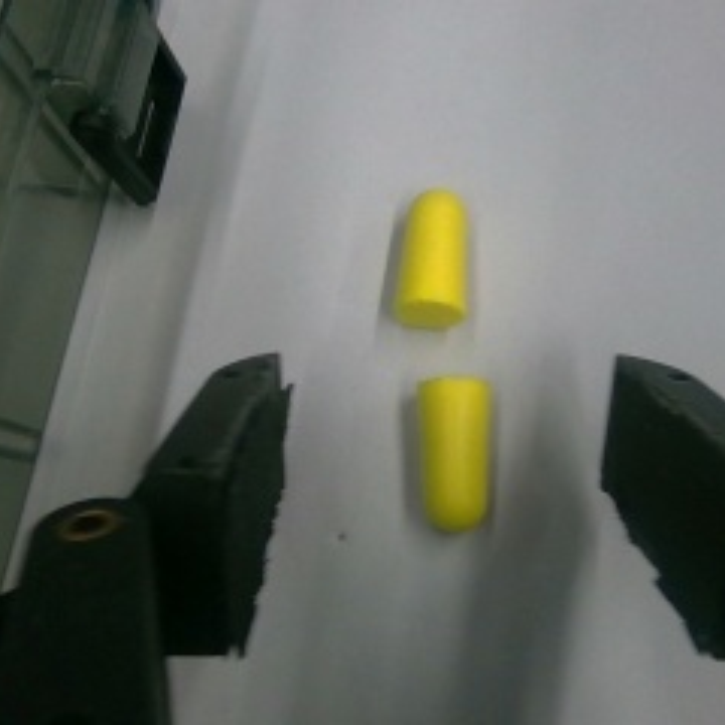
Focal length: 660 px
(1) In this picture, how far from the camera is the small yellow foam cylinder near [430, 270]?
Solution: 11.0 centimetres.
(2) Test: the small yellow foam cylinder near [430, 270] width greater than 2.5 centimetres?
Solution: No.
